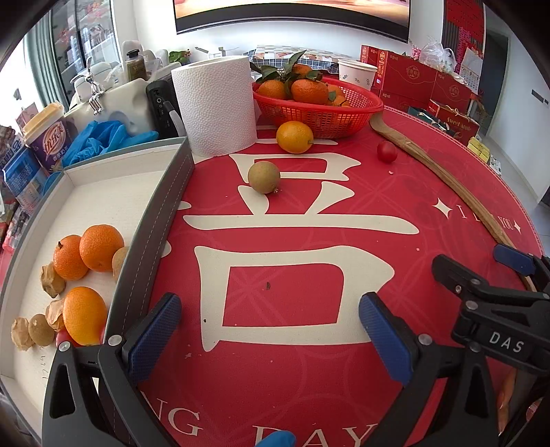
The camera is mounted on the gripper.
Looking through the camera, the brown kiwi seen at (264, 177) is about 15.0 cm away.
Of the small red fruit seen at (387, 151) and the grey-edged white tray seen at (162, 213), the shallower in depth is the grey-edged white tray.
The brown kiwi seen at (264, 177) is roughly 2.5 cm across.
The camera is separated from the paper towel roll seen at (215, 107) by 16.3 cm.
